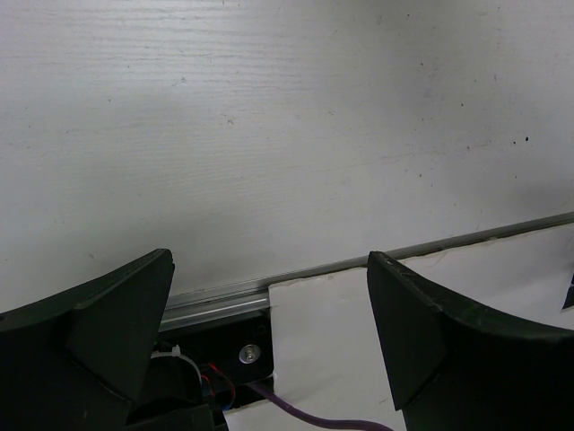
<question>Could you estimate how far the spot at (444, 403) is from the camera?</question>
<answer>From where the picture was taken, the spot at (444, 403) is about 8 cm away.</answer>
<question>Could you estimate how far the spot at (115, 222) is from the camera?</question>
<answer>From where the picture was taken, the spot at (115, 222) is about 25 cm away.</answer>
<question>Could you estimate how far the spot at (377, 113) is from the camera?</question>
<answer>From where the picture was taken, the spot at (377, 113) is about 29 cm away.</answer>
<question>Could you estimate how far the spot at (355, 81) is from the camera?</question>
<answer>From where the picture was taken, the spot at (355, 81) is about 28 cm away.</answer>
<question>Could you estimate how far the spot at (274, 28) is from the camera?</question>
<answer>From where the picture was taken, the spot at (274, 28) is about 25 cm away.</answer>
<question>Could you estimate how far the spot at (227, 310) is from the camera?</question>
<answer>From where the picture was taken, the spot at (227, 310) is about 30 cm away.</answer>
<question>Give me the range from the camera to the spot at (525, 169).</question>
<answer>As far as I can tell, the spot at (525, 169) is 37 cm from the camera.</answer>
